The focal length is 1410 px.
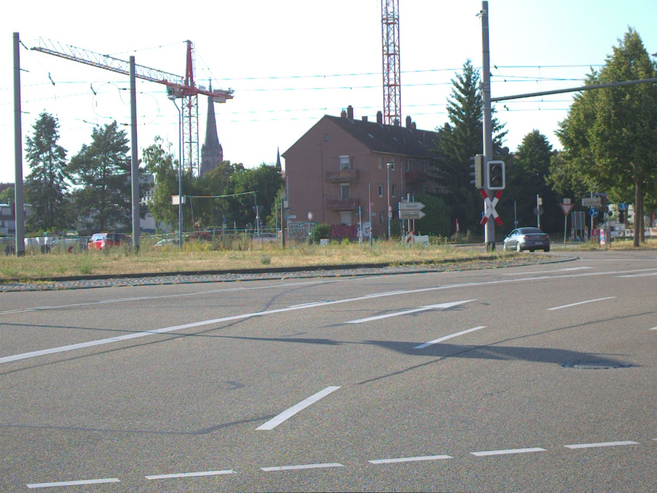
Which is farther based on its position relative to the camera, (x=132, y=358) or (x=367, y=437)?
(x=132, y=358)

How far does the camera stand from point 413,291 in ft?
88.9

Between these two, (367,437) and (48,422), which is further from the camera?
(48,422)

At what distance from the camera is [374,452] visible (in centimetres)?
931

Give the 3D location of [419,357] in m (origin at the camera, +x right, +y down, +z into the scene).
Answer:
(1.00, 1.21, 15.50)

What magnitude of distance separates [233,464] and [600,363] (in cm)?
683

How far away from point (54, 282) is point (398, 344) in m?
15.2

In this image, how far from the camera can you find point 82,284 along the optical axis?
98.2 feet

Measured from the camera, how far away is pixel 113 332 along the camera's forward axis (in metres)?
18.8

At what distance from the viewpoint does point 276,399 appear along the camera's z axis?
11989mm

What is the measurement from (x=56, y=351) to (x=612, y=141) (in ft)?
209

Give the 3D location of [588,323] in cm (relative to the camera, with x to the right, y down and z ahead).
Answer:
(363, 107, 1960)

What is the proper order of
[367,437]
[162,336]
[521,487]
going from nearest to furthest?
[521,487]
[367,437]
[162,336]

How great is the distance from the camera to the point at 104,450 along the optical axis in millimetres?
9338

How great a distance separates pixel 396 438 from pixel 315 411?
1.46 meters

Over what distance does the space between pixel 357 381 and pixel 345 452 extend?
3.93 m

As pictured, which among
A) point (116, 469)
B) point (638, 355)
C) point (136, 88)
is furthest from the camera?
point (136, 88)

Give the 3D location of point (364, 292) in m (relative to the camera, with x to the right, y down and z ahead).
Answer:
(0.68, 0.86, 26.76)

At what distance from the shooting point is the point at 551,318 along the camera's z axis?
67.0 feet

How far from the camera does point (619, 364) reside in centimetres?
1477

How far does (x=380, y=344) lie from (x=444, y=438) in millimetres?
7256

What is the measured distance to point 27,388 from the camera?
12.9m

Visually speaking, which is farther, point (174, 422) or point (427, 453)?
point (174, 422)
